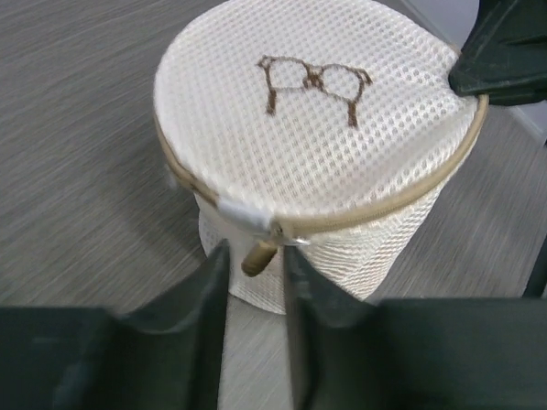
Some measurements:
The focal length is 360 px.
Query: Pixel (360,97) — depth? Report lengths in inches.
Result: Around 6.9 inches.
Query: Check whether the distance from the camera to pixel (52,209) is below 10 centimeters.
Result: No.
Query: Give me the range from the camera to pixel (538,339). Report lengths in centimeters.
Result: Around 3.3 centimeters.
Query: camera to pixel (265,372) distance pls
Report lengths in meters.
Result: Around 0.275 meters.
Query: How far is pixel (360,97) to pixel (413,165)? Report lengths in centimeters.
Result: Around 4.3 centimeters.
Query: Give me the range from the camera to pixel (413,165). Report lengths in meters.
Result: Around 0.159 meters.
